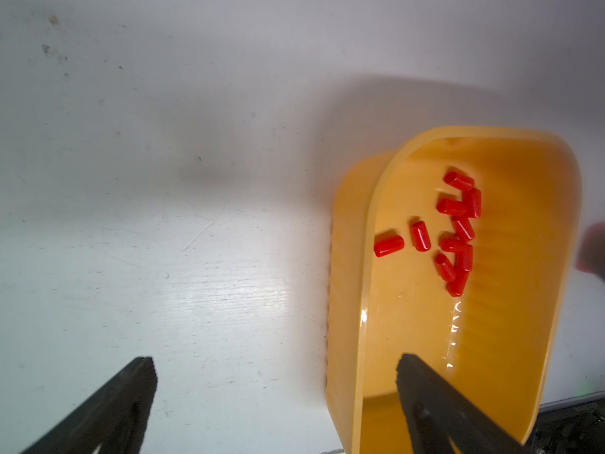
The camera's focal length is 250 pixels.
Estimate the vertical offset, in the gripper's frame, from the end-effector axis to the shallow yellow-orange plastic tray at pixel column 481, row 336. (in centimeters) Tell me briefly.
Shift 9.9 cm down.
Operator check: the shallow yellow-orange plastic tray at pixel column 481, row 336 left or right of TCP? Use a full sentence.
With respect to the fingers, the shallow yellow-orange plastic tray is located on the right.
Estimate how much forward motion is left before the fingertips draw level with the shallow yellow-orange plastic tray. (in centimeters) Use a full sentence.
Along the gripper's pointing direction, the shallow yellow-orange plastic tray lies ahead of the fingertips by 9.8 cm.
